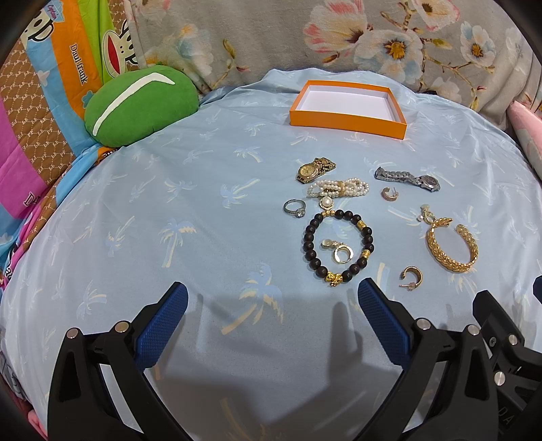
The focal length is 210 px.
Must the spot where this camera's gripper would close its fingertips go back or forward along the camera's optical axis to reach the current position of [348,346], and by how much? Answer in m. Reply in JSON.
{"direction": "back", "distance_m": 0.027}

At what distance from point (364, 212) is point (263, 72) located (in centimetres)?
54.5

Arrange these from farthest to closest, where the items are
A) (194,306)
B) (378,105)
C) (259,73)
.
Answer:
(259,73), (378,105), (194,306)

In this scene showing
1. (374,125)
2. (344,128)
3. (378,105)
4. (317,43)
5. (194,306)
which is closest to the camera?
(194,306)

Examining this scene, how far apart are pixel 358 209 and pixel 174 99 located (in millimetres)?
555

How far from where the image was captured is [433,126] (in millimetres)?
314

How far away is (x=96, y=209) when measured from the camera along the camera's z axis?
0.24 meters

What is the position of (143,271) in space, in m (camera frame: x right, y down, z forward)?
(-0.114, 0.046, 0.157)

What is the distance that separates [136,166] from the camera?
0.31 meters

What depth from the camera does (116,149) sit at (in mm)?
433

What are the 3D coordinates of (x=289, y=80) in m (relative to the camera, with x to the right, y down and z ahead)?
(0.048, -0.371, 0.463)

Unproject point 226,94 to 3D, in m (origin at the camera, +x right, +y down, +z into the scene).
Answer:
(-0.138, -0.393, 0.557)

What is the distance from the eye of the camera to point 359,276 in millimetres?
136

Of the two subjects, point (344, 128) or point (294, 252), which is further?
point (344, 128)

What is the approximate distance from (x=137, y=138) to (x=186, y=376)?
0.55 metres

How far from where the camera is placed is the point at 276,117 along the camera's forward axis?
380mm

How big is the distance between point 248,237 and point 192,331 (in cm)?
8.8

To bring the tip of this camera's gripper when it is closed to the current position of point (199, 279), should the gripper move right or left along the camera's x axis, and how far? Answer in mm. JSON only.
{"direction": "left", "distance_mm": 55}

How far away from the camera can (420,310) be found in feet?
0.35

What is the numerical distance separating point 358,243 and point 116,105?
62.2cm

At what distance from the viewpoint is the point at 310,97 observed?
0.42 metres

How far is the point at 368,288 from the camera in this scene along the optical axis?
0.10 meters

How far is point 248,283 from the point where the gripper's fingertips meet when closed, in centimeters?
2.3

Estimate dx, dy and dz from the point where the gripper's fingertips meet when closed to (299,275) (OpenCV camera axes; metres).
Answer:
(0.020, 0.004, 0.013)

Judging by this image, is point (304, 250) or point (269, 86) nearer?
point (304, 250)

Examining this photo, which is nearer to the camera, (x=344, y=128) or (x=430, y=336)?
(x=430, y=336)
